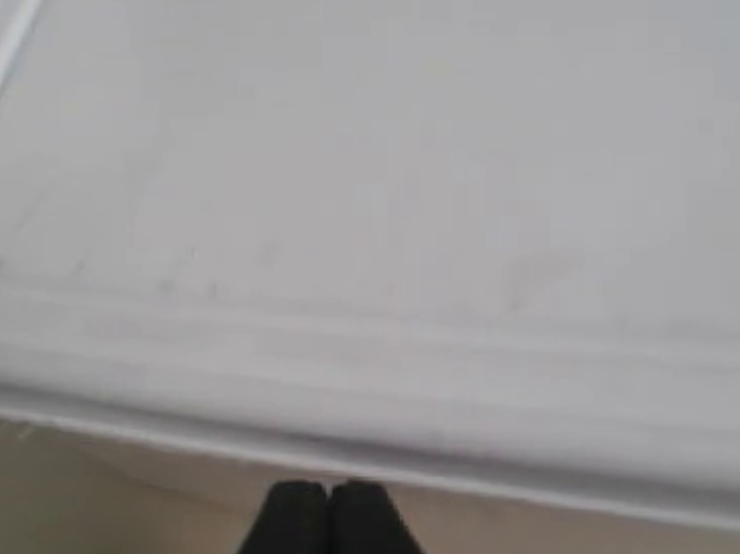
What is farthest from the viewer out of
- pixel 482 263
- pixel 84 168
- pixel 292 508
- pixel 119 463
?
pixel 119 463

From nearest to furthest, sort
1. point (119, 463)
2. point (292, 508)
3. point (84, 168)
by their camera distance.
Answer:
point (292, 508), point (84, 168), point (119, 463)

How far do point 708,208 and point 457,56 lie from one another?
1.85 inches

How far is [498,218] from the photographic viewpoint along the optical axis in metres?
0.131

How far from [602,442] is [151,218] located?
7.8 centimetres

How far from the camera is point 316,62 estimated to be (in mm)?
161

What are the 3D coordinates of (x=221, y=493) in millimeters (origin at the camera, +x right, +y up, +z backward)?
(-30, -43, -198)

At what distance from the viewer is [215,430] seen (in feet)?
0.432

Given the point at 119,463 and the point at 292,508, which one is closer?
the point at 292,508

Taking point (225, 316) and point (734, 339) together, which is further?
point (225, 316)

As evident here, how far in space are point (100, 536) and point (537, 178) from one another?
126 millimetres

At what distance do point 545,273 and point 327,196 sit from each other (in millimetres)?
36

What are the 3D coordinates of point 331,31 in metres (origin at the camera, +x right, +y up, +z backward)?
(-0.006, 0.040, -0.165)

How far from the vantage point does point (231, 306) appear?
0.456ft

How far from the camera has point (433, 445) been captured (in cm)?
12.0

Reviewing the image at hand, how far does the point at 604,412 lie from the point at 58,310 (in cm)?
8.3

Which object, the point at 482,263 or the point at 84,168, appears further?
the point at 84,168

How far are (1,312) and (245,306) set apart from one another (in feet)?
0.144

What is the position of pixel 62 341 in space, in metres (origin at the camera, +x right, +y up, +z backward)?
(-0.046, -0.010, -0.147)

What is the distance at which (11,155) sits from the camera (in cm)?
17.7

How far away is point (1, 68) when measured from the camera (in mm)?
194

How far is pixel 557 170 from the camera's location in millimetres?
132

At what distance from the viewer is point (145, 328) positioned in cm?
14.3
